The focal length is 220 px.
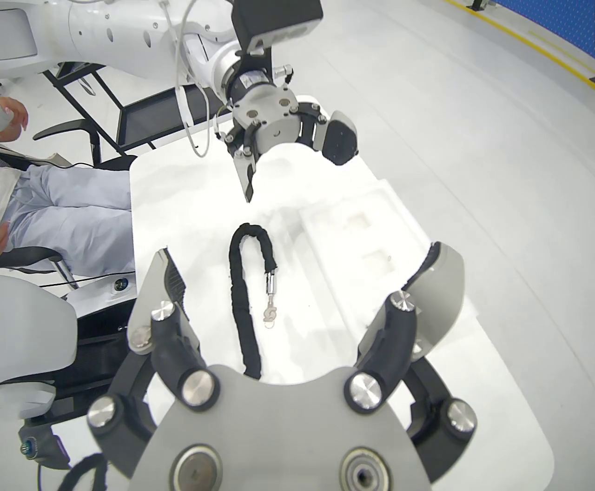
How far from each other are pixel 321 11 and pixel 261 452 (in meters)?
0.255

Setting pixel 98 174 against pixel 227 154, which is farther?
pixel 98 174

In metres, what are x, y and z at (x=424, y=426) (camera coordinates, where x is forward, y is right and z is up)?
(0.063, 0.041, -0.059)

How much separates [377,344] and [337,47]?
2412mm

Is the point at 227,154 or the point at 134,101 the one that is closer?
the point at 227,154

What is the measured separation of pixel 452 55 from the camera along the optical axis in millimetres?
1625

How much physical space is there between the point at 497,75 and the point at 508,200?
1172 mm

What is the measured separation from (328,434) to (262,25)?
23.3 centimetres

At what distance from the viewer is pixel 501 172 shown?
1.143 m

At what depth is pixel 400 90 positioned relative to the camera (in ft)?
4.887

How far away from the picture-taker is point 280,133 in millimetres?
250

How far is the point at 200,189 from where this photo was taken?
56.9 cm

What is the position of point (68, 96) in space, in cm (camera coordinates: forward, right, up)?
(75.4, -83.2, 52.3)

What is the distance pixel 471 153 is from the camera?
1.219 m

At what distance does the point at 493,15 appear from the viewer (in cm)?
182.8

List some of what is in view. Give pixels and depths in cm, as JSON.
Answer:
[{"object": "key", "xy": [268, 315], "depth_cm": 42.2}, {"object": "metal cylinder", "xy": [270, 282], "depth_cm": 44.6}]

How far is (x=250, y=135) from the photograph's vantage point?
234mm

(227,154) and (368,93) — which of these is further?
(368,93)
